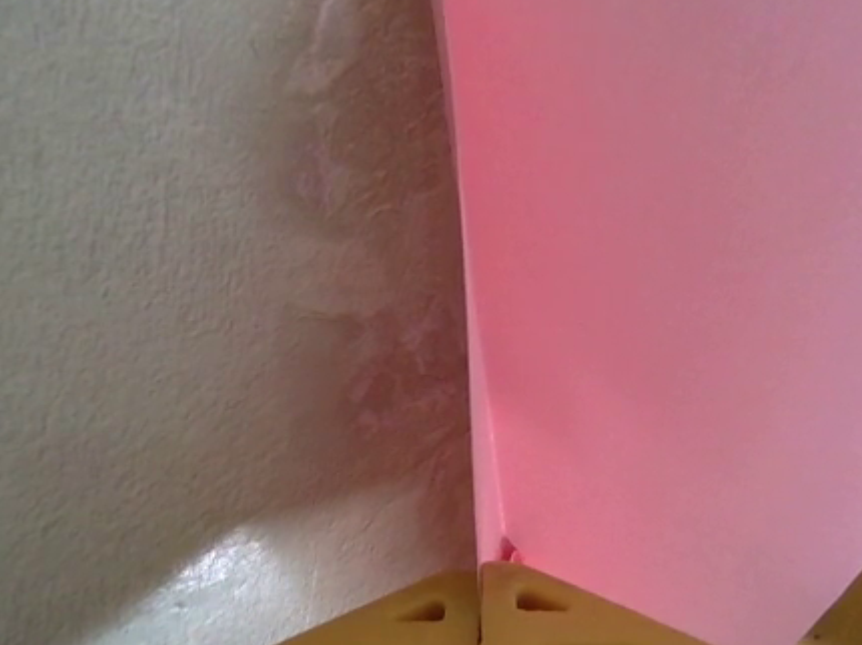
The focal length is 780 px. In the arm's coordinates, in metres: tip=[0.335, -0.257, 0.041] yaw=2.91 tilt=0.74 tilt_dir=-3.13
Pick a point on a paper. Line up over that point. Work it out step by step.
Paper: pixel (786, 195)
Going straight down, the gripper lands at: (363, 519)
Offset right in the picture ≈ 0.059 m
Offset up in the picture ≈ 0.044 m
Picture right, in the arm's axes = (cos(yaw), sin(yaw)) = (cos(2.91), sin(2.91)) = (-0.973, 0.230)
Picture up, in the arm's axes = (-sin(yaw), cos(yaw)) = (-0.230, -0.973)
Move = offset right * picture right + offset up * picture up = 0.059 * (-0.973, 0.230) + 0.044 * (-0.230, -0.973) = (-0.068, -0.029) m
Goal = tip + move = (0.335, -0.257) + (-0.068, -0.029) = (0.267, -0.286) m
Length of the move = sqrt((-0.068)^2 + (-0.029)^2) = 0.074 m
Already lined up (within 0.02 m)? 0.074 >= 0.02, so no
